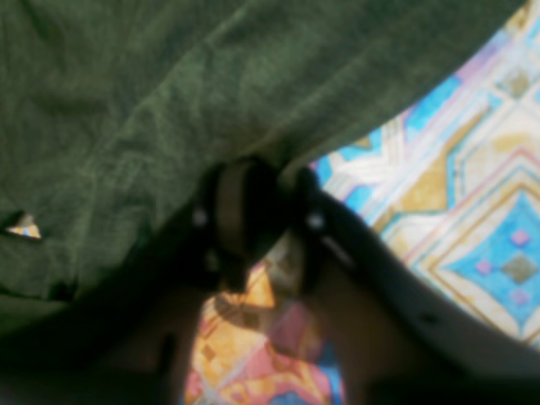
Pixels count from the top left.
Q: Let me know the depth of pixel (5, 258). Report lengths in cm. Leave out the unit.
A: 15.9
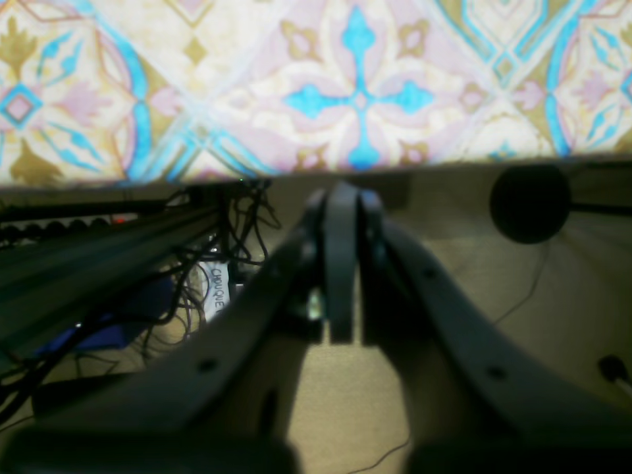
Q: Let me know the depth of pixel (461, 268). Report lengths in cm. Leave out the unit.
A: 97.5
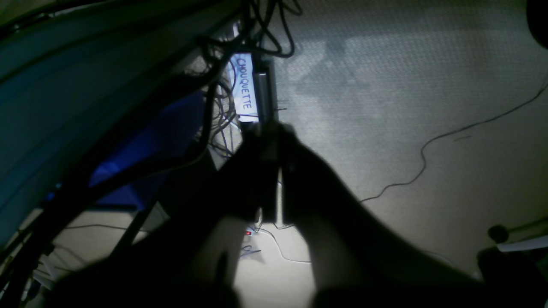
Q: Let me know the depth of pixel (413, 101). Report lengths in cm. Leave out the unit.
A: 50.6
